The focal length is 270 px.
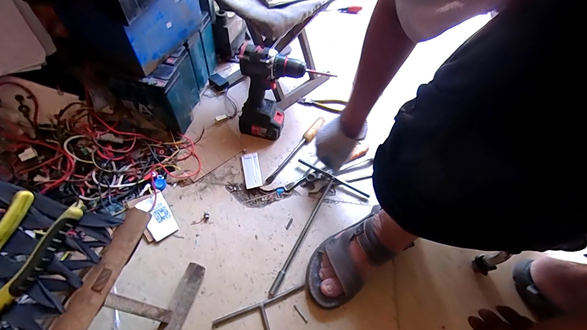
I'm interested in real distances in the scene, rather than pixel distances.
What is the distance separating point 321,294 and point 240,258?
18.2 cm

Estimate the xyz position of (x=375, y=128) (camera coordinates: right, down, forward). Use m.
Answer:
(0.246, -0.108, 0.811)

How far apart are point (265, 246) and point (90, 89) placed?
0.49 metres

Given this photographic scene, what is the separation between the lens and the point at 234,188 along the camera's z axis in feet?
2.18

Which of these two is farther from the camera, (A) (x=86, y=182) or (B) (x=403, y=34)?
(A) (x=86, y=182)

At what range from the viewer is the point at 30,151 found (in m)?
0.59

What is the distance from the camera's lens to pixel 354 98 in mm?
532

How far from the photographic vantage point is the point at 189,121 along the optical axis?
28.75 inches

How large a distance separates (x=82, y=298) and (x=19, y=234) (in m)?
0.12

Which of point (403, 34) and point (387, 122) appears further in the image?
point (387, 122)

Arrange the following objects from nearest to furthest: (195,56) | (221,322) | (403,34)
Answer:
(403,34), (221,322), (195,56)

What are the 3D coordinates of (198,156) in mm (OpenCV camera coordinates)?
(-244, -22, 697)

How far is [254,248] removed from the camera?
1.941 ft

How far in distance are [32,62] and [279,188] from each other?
57.8 centimetres

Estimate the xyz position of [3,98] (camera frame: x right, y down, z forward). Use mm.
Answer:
(-621, -142, 582)

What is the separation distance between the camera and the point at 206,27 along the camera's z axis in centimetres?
76.8

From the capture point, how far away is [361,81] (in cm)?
51.2

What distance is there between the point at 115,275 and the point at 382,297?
497 millimetres

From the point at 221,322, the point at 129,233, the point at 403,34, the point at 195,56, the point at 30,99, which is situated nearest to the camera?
the point at 129,233

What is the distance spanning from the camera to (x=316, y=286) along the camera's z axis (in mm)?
537

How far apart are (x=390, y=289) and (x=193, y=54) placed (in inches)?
30.51

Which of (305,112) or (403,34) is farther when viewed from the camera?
(305,112)

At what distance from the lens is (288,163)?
71.3cm
